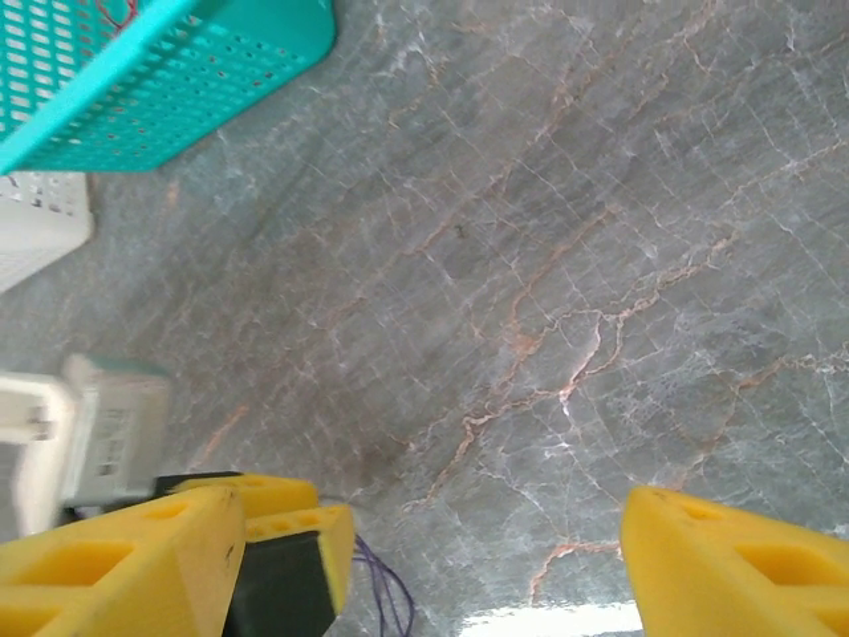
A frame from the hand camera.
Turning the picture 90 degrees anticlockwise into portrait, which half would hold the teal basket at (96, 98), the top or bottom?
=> bottom
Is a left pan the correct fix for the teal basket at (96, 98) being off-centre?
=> yes
